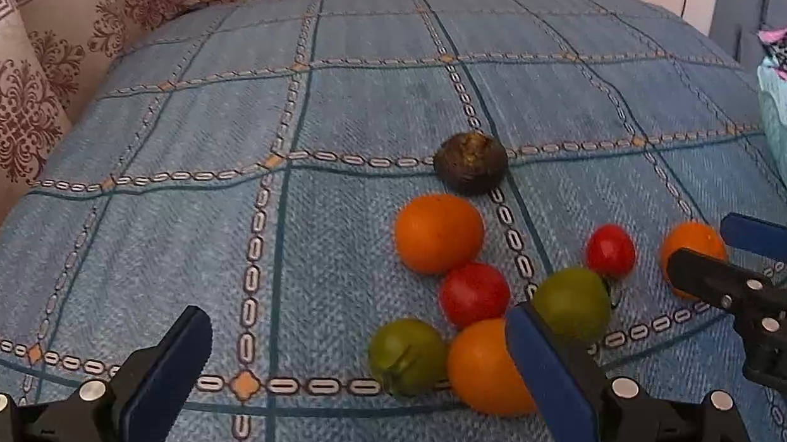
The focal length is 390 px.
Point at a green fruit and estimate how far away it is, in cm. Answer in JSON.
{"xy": [406, 348], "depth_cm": 12.4}
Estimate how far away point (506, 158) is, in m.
0.203
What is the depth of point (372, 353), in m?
0.129
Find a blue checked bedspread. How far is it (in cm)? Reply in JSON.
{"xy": [237, 172], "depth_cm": 22.8}
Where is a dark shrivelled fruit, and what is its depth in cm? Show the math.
Pixel: (469, 163)
Endpoints: (449, 138), (493, 187)
Apparent size = √((493 − 449)² + (187 − 138)²) = 66 px
Actual size ≈ 3.6 cm
Depth = focal length × actual size ÷ apparent size = 390 × 3.6 ÷ 66 = 21.3 cm
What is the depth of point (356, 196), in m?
0.207
